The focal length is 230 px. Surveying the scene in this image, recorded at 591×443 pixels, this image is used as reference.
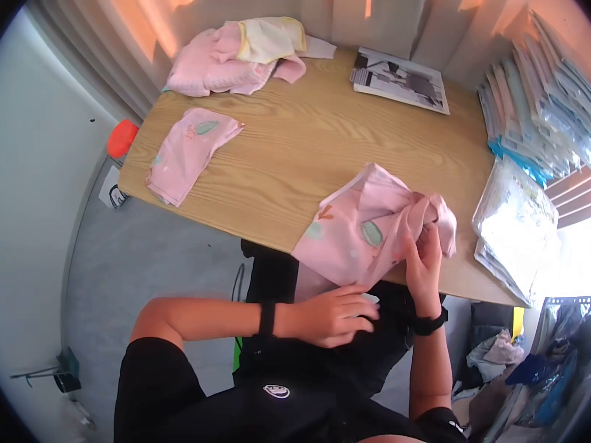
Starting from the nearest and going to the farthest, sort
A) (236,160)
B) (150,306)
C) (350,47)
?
(150,306) < (236,160) < (350,47)

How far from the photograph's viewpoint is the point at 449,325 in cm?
96.4

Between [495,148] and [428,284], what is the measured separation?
1.366 ft

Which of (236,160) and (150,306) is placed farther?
(236,160)

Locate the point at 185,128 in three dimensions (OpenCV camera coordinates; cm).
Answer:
(-26.7, -22.1, 46.5)

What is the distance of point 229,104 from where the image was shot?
19.33 inches

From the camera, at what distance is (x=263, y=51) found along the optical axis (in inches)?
16.82

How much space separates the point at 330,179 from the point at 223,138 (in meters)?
0.244

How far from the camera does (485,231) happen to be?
33.4 cm

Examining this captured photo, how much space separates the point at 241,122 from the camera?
18.48 inches

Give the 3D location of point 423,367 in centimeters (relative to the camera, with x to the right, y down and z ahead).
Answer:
(22.7, 26.7, 29.7)

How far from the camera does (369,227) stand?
37.3cm

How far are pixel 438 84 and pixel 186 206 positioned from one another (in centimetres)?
70.8

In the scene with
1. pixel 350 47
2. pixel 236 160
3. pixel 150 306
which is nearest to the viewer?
pixel 150 306

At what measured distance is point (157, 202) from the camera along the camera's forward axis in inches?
17.14

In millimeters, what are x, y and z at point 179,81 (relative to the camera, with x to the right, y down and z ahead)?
(-307, -362, 451)

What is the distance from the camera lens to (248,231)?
0.405 meters

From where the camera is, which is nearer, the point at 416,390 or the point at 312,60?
the point at 416,390

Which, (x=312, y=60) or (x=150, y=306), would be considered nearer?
(x=150, y=306)

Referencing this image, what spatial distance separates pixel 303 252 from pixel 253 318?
0.140 meters

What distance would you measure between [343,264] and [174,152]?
17.22 inches

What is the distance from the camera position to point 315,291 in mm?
420

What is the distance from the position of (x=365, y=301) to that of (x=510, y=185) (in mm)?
452
